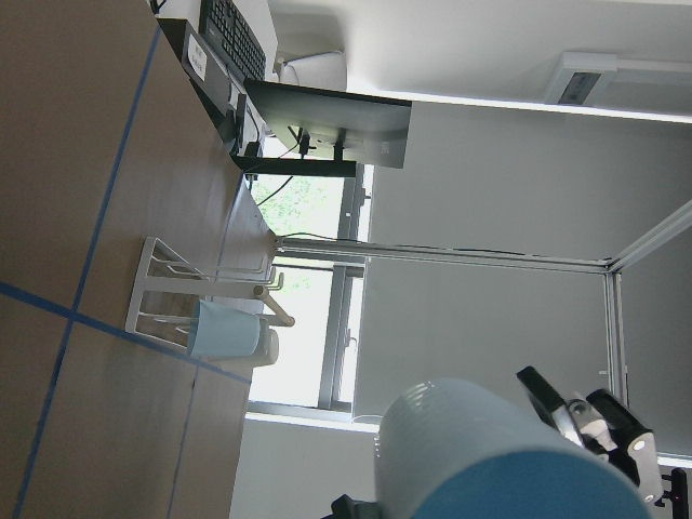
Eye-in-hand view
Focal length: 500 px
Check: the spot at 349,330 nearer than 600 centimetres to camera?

Yes.

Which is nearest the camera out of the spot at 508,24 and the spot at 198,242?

The spot at 198,242.

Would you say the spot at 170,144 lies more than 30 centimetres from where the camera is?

Yes.

